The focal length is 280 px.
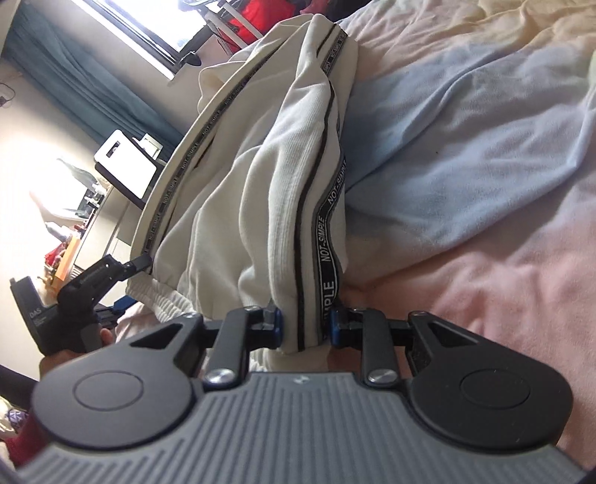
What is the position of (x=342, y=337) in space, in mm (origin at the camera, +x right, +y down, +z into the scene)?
(13, 37, 91)

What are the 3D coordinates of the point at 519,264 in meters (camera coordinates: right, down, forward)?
(0.125, 0.019, 0.125)

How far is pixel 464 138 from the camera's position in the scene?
7.25 inches

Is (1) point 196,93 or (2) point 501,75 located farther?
(1) point 196,93

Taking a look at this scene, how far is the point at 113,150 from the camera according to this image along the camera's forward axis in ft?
3.869

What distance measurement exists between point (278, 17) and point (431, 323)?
4.577 feet

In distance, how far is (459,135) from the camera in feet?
0.614

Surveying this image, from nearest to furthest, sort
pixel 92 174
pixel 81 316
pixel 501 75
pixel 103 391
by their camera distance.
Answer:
pixel 103 391 → pixel 501 75 → pixel 81 316 → pixel 92 174

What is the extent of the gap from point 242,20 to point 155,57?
2.921ft

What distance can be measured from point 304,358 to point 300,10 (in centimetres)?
152.5

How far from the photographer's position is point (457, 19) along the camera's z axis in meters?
0.264

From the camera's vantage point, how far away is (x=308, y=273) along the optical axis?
0.367 ft

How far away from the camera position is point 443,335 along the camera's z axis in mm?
78

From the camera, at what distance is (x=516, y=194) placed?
0.137 metres

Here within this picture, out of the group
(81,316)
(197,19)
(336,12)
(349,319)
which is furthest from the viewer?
(197,19)

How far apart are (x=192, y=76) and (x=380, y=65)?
1665mm

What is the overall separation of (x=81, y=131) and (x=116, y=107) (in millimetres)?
397

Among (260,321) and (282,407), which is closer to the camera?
(282,407)

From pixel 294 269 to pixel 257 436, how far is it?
74mm

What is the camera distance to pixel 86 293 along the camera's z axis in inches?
9.58

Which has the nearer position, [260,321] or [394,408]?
[394,408]

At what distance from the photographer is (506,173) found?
0.148 meters

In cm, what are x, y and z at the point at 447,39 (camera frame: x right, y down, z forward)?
(18.2, -24.5, 25.5)
